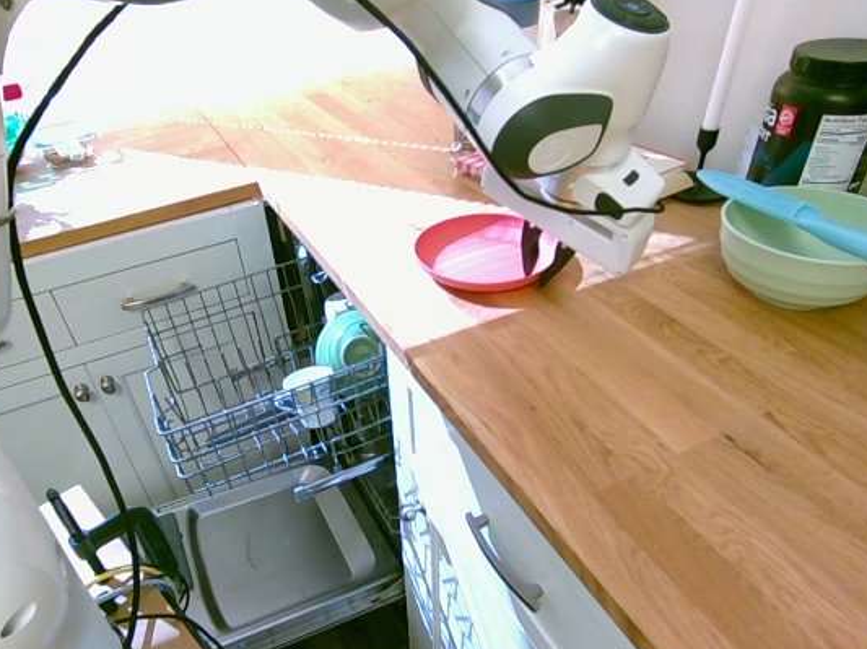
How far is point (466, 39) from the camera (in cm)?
55.5
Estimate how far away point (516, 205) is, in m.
0.736
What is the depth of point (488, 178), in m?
0.739
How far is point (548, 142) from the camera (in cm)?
53.0
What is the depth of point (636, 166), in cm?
62.6
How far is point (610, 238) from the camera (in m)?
0.666
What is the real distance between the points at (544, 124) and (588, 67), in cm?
5.7
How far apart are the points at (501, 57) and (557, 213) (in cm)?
21.1
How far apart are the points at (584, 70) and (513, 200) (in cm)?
22.5
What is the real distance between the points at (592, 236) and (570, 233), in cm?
2.8
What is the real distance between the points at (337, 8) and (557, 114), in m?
0.216
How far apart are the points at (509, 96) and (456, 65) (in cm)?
7.2
